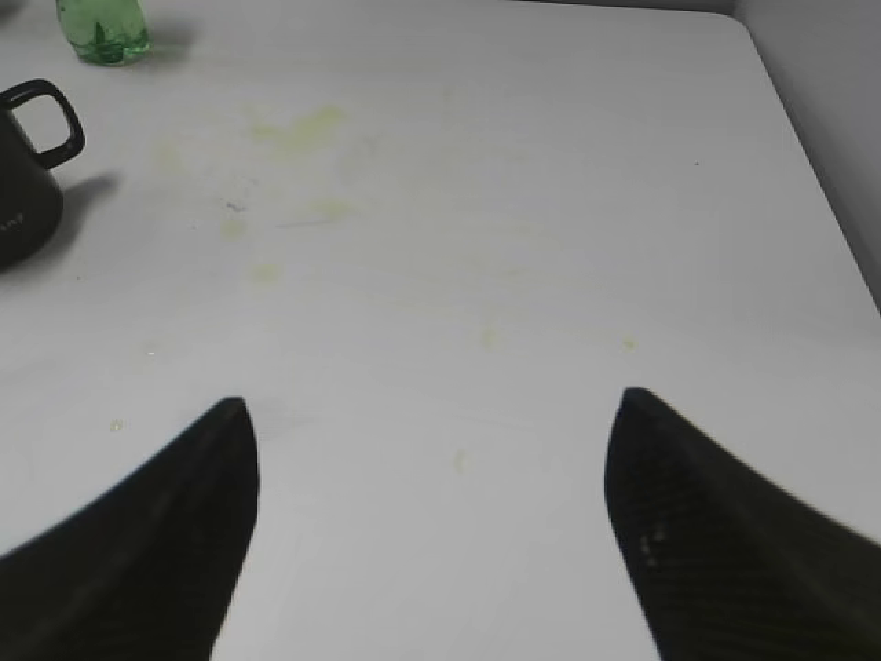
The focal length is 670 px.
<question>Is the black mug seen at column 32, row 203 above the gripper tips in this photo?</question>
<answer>Yes.</answer>
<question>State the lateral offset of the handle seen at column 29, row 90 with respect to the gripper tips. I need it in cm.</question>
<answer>Left: 22.5 centimetres.</answer>
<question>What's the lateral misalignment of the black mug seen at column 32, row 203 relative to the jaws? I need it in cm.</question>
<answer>Left: 22.8 centimetres.</answer>
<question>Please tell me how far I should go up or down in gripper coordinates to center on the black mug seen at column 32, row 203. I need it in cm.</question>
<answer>Down: 3.5 centimetres.</answer>
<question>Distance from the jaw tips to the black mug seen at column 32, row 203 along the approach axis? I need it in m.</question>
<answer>0.288 metres.</answer>
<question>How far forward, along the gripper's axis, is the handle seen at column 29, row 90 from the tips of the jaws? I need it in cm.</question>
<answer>30.9 centimetres.</answer>
